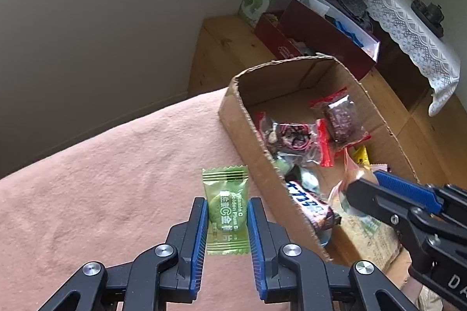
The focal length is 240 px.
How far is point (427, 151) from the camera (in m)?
0.789
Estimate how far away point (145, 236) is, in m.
0.188
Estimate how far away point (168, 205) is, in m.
0.206
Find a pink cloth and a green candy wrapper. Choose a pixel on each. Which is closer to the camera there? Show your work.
Pink cloth: pixel (107, 197), depth ≈ 19.2 cm
Green candy wrapper: pixel (224, 183), depth ≈ 12.5 cm
Comparison: 12.5 < 19.2
Answer: green candy wrapper
